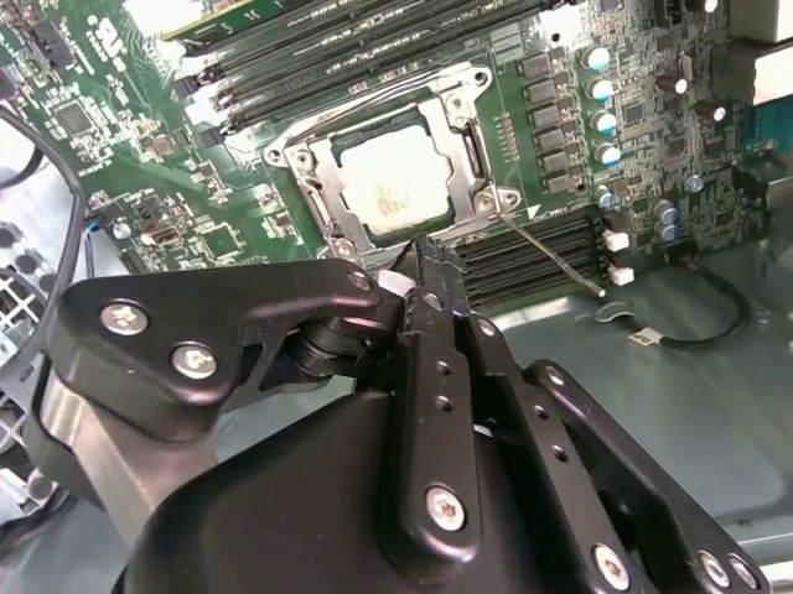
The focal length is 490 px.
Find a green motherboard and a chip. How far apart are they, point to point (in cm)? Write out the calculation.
Green motherboard: at (221, 129), depth ≈ 19.8 cm
Chip: at (70, 116), depth ≈ 20.9 cm
Difference in the image plane ≈ 7.0 cm
Depth difference = 20.9 − 19.8 = 1.1 cm
Distance = √(difference in the image plane² + depth difference²) = √(7.0² + 1.1²) = 7.1 cm
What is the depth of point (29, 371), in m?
0.246
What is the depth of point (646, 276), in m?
0.250
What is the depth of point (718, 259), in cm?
24.0
